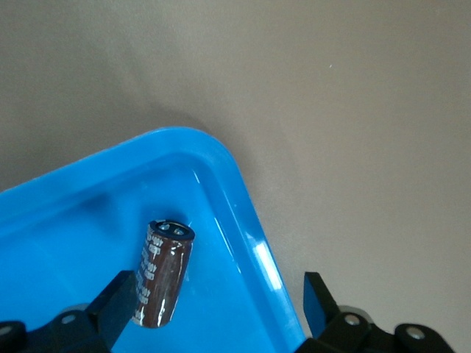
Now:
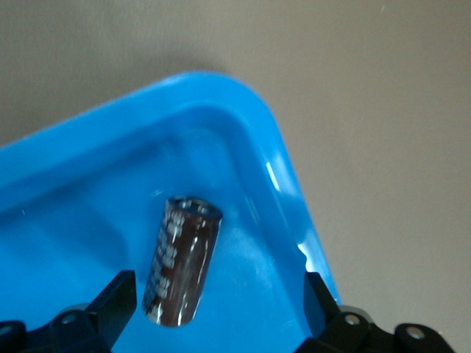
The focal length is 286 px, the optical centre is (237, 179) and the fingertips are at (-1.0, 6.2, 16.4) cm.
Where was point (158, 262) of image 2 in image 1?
[141, 274]
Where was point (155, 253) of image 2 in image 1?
[139, 266]
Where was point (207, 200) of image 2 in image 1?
[182, 222]
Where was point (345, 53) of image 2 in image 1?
[301, 101]
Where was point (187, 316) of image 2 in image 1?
[165, 319]
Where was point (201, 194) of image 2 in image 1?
[178, 217]
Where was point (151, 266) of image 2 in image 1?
[135, 277]
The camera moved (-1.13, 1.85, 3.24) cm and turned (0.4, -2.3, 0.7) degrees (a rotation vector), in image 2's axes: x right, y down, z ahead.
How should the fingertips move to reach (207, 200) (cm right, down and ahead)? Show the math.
Match in image 1: (182, 222)
Lens distortion: small
With the camera's turn undone = (182, 222) rotated by (-0.4, 2.3, -0.7) degrees = (194, 224)
Disparity in y = 224 - 200 = 24 px
Pixels from centre = 224 - 179 = 45 px
Depth = (focal length * move down - pixels from centre * move ahead) / disparity = (286 * 1.85 - 45 * 3.24) / 24 = (529.1 - 145.8) / 24 = 383.3 / 24 = 16.0 cm
Right of the camera = (x - centre x) * depth / focal length = (207 - 237) * 16.0 / 286 = -1.7 cm
Down from the camera = (y - centre y) * depth / focal length = (200 - 179) * 16.0 / 286 = 1.2 cm
Offset = (right, down, depth) - fingertips = (-1.7, 1.2, 16.0) - (-1.0, 6.2, 16.4) = (-0.7, -5.0, -0.4) cm
Would closing now pinch that exact spot? no
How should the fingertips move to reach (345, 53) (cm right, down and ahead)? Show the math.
Match in image 1: (301, 101)
Lens distortion: small
With the camera's turn undone = (301, 101) rotated by (-0.4, 2.3, -0.7) degrees = (312, 102)
Disparity in y = 102 - 53 = 49 px
Pixels from centre = 102 - 179 = -77 px
Depth = (focal length * move down - pixels from centre * move ahead) / disparity = (286 * 1.85 - (-77) * 3.24) / 49 = (529.1 - (-249.48)) / 49 = 778.58 / 49 = 15.9 cm
Right of the camera = (x - centre x) * depth / focal length = (345 - 237) * 15.9 / 286 = 6.0 cm
Down from the camera = (y - centre y) * depth / focal length = (53 - 179) * 15.9 / 286 = -7.0 cm
Offset = (right, down, depth) - fingertips = (6.0, -7.0, 15.9) - (-1.0, 6.2, 16.4) = (7.0, -13.2, -0.5) cm
Would closing now pinch that exact spot? no
